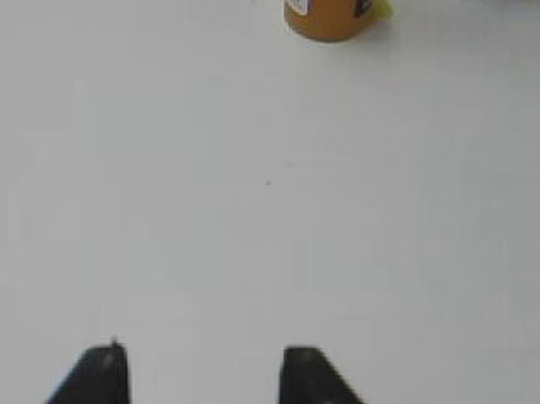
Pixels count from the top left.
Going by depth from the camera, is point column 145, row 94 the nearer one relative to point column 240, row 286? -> No
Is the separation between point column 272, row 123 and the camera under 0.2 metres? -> No
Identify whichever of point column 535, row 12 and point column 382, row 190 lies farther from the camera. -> Point column 535, row 12
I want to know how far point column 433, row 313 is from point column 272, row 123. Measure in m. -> 0.123 metres
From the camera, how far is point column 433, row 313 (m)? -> 0.350 metres
